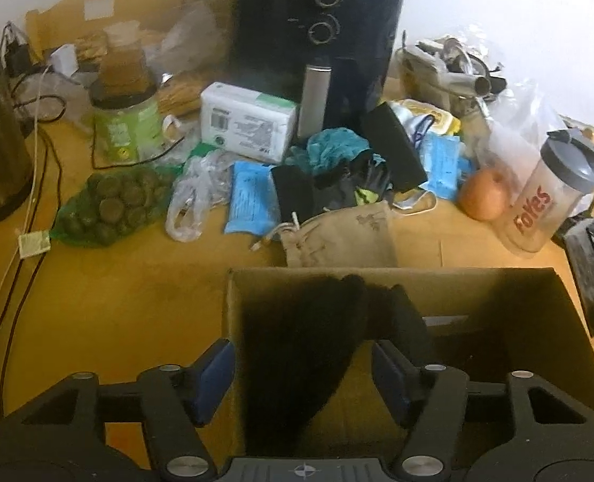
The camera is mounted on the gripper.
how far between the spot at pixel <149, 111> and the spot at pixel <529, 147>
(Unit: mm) Estimated: 572 millimetres.
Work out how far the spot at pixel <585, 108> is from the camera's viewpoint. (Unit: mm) Its depth is about 945 millimetres.
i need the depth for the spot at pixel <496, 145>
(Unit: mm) 575 millimetres.
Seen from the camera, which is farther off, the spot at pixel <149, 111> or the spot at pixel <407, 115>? I think the spot at pixel <407, 115>.
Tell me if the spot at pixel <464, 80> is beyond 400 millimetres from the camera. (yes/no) yes
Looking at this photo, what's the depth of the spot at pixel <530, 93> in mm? The depth is 563 millimetres.
